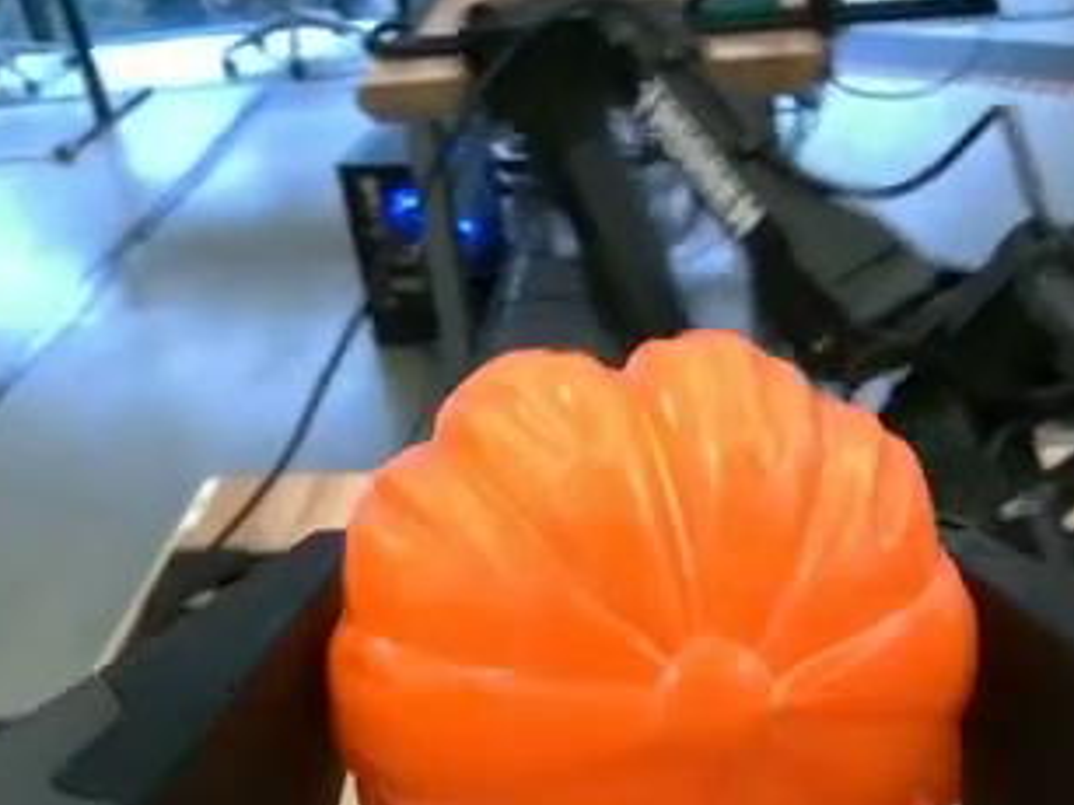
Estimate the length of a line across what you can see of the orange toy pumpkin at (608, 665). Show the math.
Actual size ≈ 4.8 cm
Edge pixels: (332, 698), (975, 623)
Size in pixels = √((975 − 332)² + (698 − 623)²) = 647 px
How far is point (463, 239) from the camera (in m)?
2.377
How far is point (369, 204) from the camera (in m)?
2.728
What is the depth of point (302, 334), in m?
3.103
